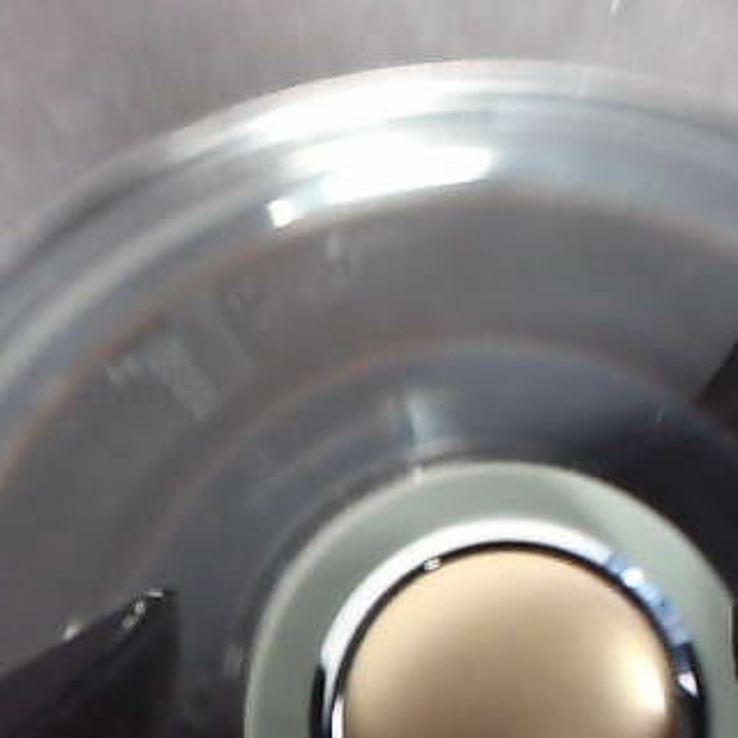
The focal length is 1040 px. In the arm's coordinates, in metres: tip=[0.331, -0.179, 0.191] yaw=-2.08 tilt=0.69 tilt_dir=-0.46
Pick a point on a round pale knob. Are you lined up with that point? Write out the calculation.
Round pale knob: pixel (513, 732)
Going straight down, the gripper lands at: (459, 616)
Error right in the image ≈ 0.007 m
Error up in the image ≈ -0.014 m
Image right, in the arm's axes = (cos(yaw), sin(yaw)) = (cos(-2.08), sin(-2.08)) = (-0.487, -0.873)
Image up, in the arm's axes = (-sin(yaw), cos(yaw)) = (0.873, -0.487)
Move = error right × image right + error up × image up = 0.007 × (-0.487, -0.873) + (-0.014) × (0.873, -0.487) = (-0.016, 0.001) m
Goal = tip + move = (0.331, -0.179) + (-0.016, 0.001) = (0.315, -0.178) m
Distance to move = √((-0.016)² + 0.001²) = 0.016 m
Lined up (within 0.02 m)? 0.016 < 0.02, so yes
